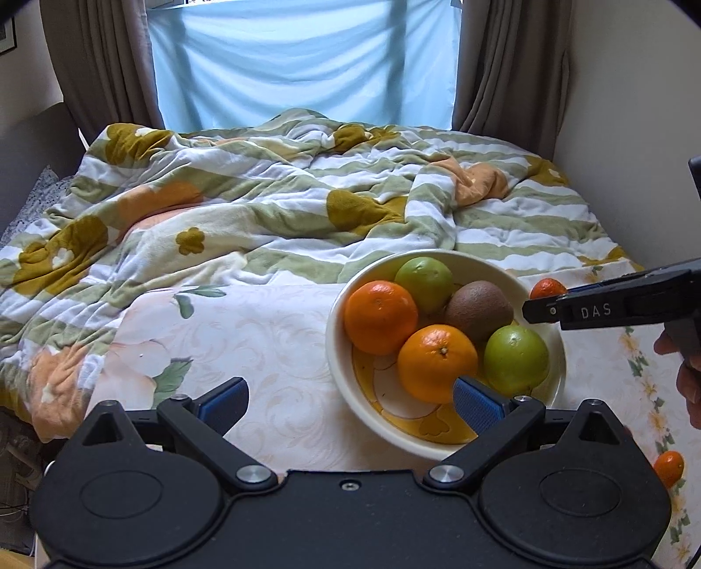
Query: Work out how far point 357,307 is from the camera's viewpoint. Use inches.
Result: 9.4 inches.
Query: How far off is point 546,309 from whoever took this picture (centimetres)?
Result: 18.7 centimetres.
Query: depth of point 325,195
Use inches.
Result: 25.7 inches.
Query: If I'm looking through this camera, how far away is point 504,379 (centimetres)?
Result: 21.0 centimetres.
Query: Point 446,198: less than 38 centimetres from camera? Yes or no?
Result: No.
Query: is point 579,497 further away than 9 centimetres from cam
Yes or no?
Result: No.
